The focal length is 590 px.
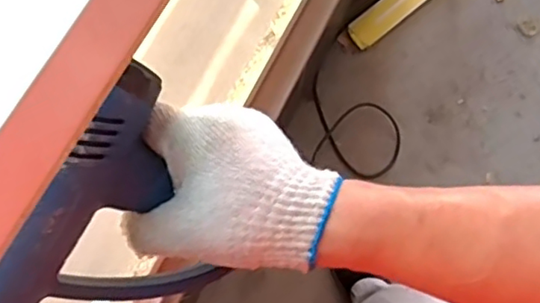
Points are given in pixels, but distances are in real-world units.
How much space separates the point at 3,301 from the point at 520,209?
28.5 centimetres

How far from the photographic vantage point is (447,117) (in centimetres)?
146.8

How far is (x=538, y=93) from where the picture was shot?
1505 mm

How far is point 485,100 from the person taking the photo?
1496mm

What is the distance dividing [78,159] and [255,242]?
4.20 inches

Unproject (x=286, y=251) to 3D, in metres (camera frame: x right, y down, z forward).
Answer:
(0.009, 0.055, 0.341)

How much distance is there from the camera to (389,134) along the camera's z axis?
4.753ft

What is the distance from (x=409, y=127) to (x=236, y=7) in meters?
0.87

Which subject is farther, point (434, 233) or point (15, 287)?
point (434, 233)

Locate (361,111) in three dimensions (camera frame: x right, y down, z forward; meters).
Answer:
(0.220, -0.100, 1.447)

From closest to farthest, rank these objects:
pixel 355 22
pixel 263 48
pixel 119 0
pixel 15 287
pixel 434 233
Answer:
pixel 119 0
pixel 15 287
pixel 434 233
pixel 263 48
pixel 355 22

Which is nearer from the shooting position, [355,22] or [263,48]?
[263,48]

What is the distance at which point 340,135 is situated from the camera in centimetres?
145.1

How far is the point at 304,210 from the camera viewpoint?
0.34 m

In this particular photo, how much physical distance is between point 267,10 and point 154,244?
0.39 meters

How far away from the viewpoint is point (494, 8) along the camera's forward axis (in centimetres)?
155.8

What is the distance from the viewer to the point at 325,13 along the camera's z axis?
26.15 inches

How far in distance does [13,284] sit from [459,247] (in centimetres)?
23.9

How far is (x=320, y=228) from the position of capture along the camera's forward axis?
338mm

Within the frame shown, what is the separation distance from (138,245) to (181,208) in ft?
0.13

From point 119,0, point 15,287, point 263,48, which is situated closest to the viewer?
point 119,0

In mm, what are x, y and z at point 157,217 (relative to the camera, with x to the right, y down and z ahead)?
(-66, 38, 354)

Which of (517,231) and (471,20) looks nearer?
(517,231)
